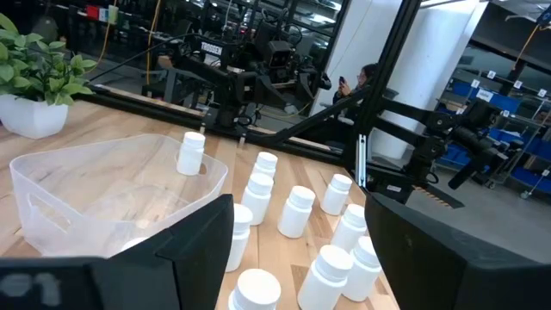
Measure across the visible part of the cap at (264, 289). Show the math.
Actual size ≈ 3.7 cm
Opposite edges: (235, 289), (281, 289)
Size in the image = 281 - 235 = 46 px
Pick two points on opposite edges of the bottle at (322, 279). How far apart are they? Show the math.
Actual size ≈ 3.7 cm
Opposite edges: (308, 273), (342, 288)
Size in the image = sqrt((342 - 308)^2 + (288 - 273)^2) = 37 px
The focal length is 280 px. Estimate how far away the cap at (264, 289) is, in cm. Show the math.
Distance from the camera = focal length * actual size / size in the image = 280 * 3.7 / 46 = 22.5 cm
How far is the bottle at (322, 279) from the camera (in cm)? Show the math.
Distance from the camera = focal length * actual size / size in the image = 280 * 3.7 / 37 = 28.0 cm
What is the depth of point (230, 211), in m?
0.10
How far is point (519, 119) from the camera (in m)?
3.48
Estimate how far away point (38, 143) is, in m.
0.44
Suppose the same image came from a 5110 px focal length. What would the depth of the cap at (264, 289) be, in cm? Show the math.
Distance from the camera = focal length * actual size / size in the image = 5110 * 3.7 / 46 = 411.0 cm
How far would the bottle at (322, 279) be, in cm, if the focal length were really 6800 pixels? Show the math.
Distance from the camera = focal length * actual size / size in the image = 6800 * 3.7 / 37 = 680.0 cm
